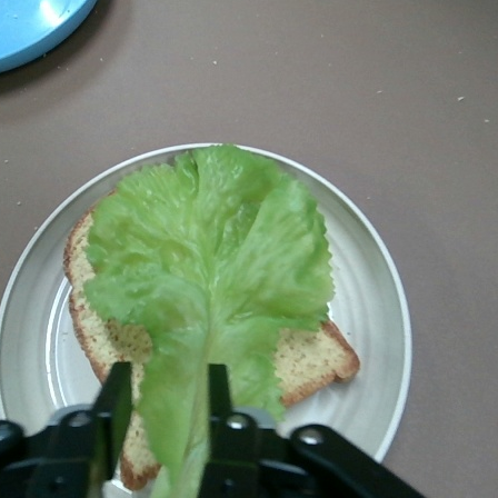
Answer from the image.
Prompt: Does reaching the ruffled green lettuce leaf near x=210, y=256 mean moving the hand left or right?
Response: Right.

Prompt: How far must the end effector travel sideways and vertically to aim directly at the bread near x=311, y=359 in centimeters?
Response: Right: 6.1 cm / up: 0.0 cm.

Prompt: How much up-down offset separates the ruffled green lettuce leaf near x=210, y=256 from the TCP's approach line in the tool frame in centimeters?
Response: Up: 4.4 cm.

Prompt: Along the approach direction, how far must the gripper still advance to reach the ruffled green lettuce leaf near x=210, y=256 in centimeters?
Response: 4.5 cm.

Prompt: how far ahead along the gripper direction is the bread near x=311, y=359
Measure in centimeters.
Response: 2.7 cm.

